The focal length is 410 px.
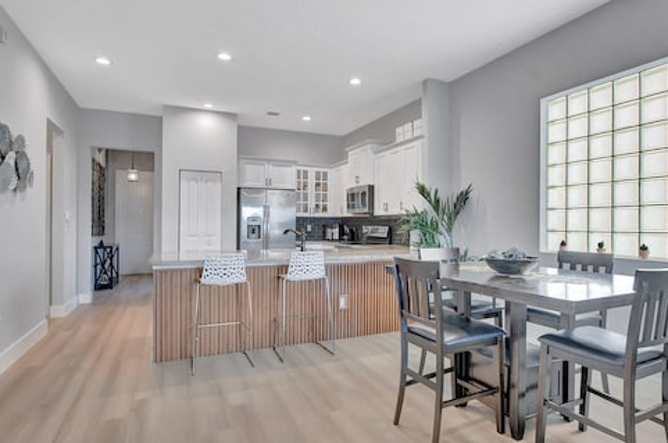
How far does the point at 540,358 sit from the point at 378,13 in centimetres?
278

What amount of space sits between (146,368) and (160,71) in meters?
3.14

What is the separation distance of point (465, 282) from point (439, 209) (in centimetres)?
246

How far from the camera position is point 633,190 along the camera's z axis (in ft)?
9.87

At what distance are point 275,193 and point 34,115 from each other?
341 cm

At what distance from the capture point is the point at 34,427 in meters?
2.55

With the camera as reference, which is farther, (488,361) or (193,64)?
(193,64)

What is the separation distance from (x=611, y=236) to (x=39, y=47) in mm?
5511

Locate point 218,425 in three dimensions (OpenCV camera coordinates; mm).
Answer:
(-678, 1220, 2515)

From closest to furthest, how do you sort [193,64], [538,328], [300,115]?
1. [538,328]
2. [193,64]
3. [300,115]

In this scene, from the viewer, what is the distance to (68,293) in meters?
5.72

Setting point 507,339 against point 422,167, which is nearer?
point 507,339

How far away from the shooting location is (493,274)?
100 inches

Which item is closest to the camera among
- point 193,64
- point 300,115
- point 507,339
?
point 507,339

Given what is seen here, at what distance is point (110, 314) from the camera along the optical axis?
553 cm

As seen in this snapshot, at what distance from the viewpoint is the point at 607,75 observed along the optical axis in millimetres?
3019

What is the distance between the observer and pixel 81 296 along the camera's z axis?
20.5 ft

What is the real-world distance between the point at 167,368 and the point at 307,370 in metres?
1.18

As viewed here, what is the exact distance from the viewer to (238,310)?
396 cm

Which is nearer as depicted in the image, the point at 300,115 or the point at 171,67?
the point at 171,67

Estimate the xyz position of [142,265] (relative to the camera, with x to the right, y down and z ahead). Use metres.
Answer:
(-4.15, 0.97, 9.27)

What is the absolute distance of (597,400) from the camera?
8.83 feet

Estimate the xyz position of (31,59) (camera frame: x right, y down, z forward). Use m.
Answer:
(-2.85, -1.55, 4.07)
